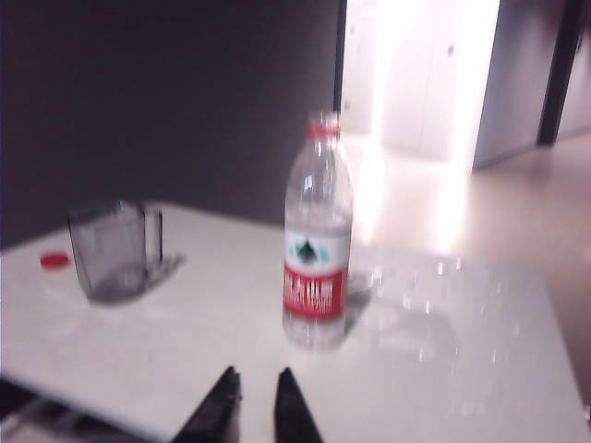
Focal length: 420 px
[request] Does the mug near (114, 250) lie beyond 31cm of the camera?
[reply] Yes.
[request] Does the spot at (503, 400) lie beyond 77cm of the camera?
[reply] No.
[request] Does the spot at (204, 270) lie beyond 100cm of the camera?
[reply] No.
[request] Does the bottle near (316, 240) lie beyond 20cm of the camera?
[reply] Yes.
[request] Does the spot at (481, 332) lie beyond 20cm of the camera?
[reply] Yes.
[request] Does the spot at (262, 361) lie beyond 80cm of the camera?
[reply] No.
